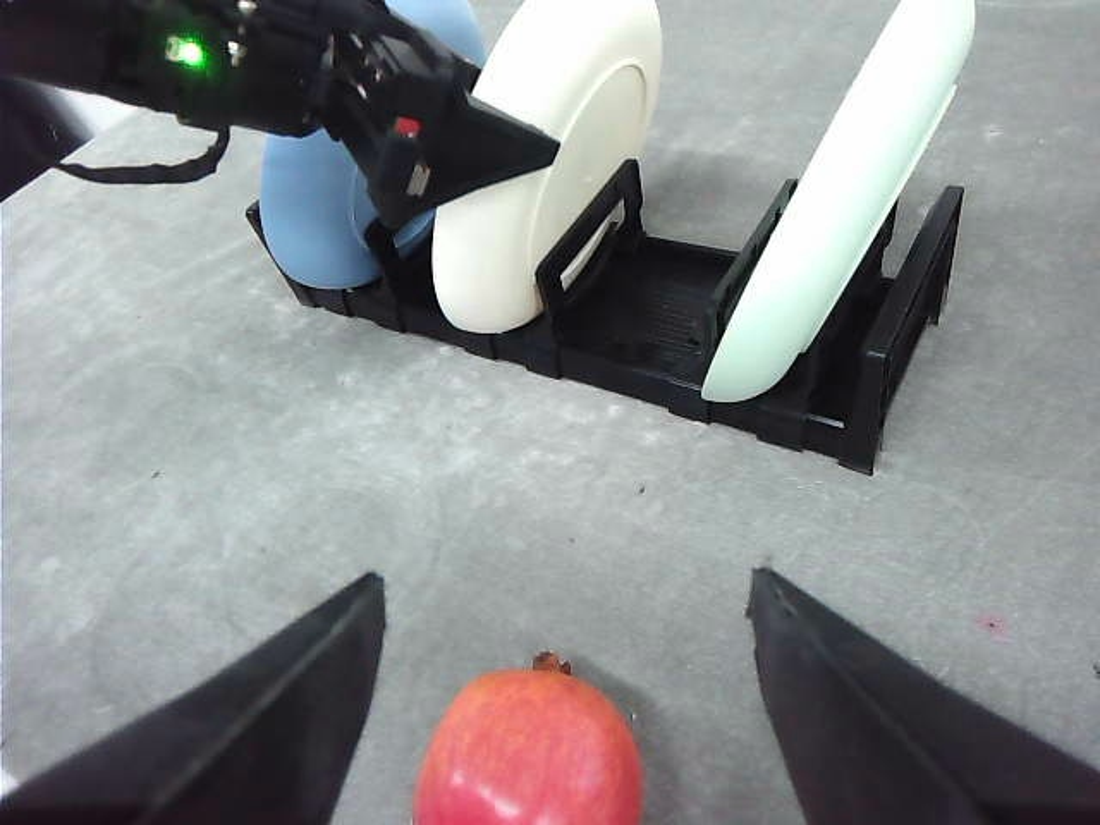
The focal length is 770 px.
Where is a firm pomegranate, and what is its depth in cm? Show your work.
Position in the image: (528, 757)
Endpoints: (432, 738), (633, 738)
Apparent size = 633 − 432 = 201 px
Real size ≈ 6.7 cm
Distance = focal length × real size / apparent size = 770 × 6.7 / 201 = 25.7 cm
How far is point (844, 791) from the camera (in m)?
0.091
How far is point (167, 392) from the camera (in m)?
0.516
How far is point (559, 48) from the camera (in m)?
0.328
